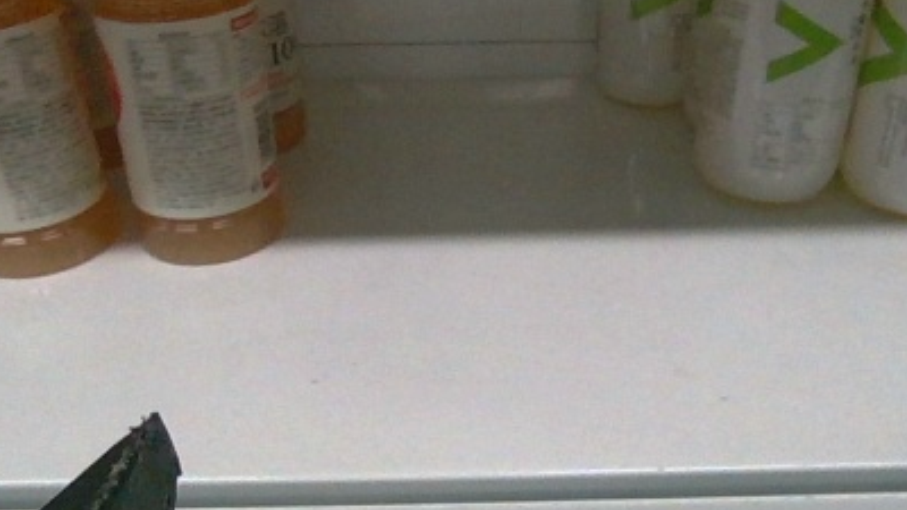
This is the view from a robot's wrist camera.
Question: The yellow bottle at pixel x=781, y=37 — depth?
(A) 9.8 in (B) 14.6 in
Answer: (B)

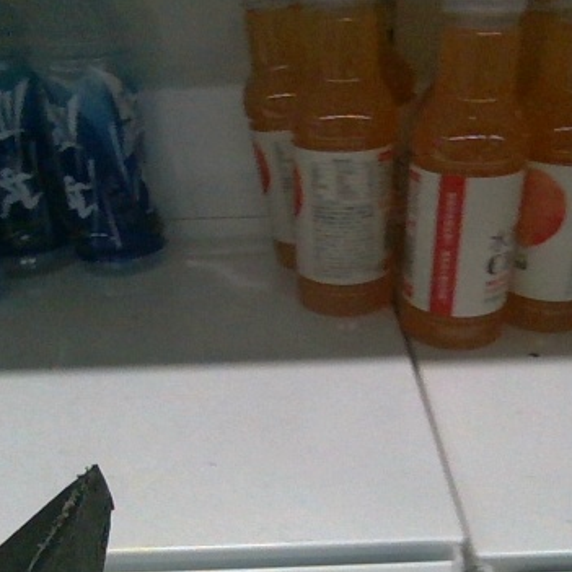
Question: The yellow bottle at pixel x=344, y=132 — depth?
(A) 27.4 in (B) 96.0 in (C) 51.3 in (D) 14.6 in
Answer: (D)

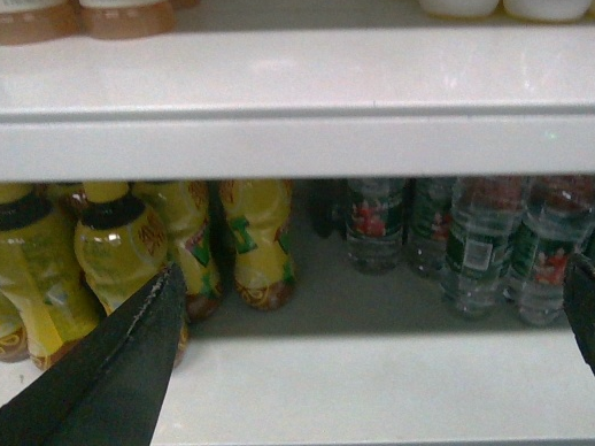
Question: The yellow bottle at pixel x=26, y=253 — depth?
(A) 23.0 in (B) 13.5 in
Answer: (B)

